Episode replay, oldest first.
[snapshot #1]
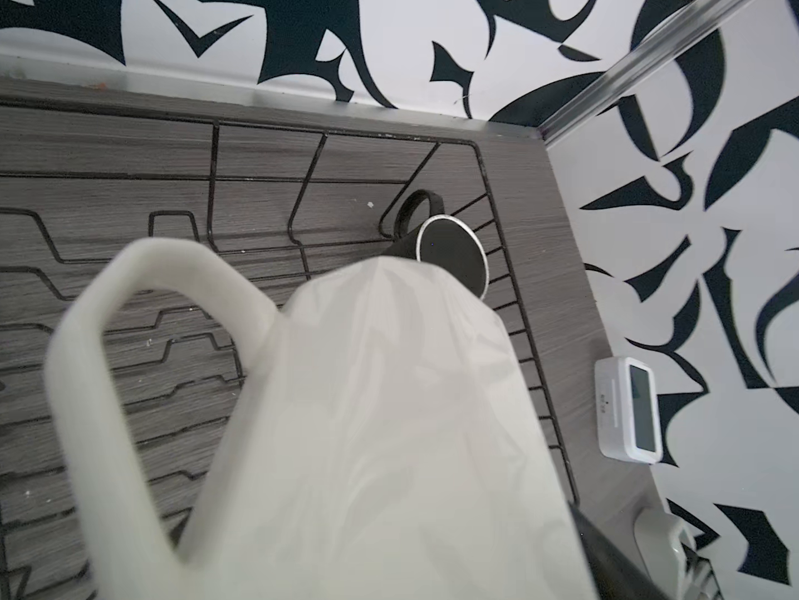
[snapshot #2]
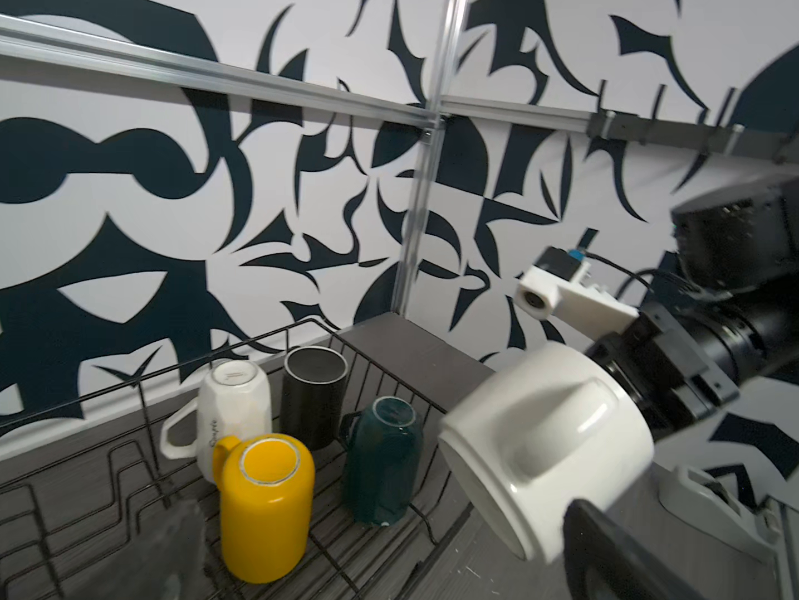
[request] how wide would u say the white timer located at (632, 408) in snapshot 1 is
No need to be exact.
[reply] 88 millimeters
